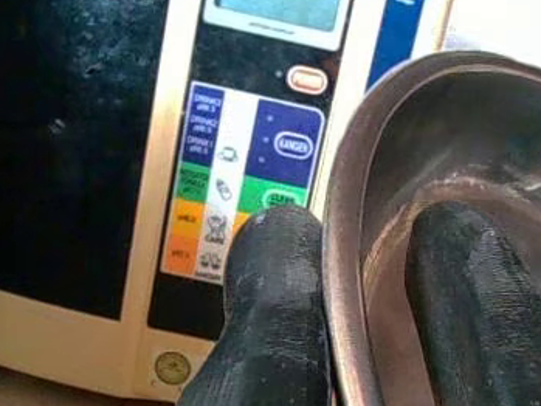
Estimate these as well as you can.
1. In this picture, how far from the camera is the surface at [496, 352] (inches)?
2.5 inches
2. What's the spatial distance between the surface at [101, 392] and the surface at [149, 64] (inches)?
6.9 inches
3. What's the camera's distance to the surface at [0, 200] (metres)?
0.336 metres
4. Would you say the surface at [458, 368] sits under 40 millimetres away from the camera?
no
